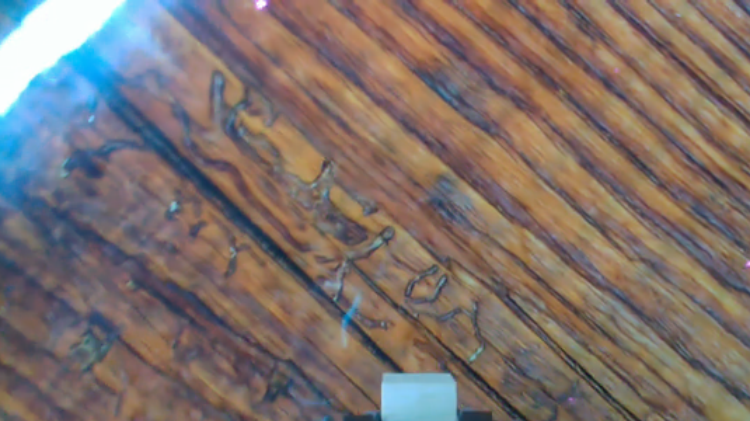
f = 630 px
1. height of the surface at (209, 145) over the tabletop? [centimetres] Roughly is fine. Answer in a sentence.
It's 0 cm up.
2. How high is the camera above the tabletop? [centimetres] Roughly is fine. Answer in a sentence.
The camera is at 36 cm.
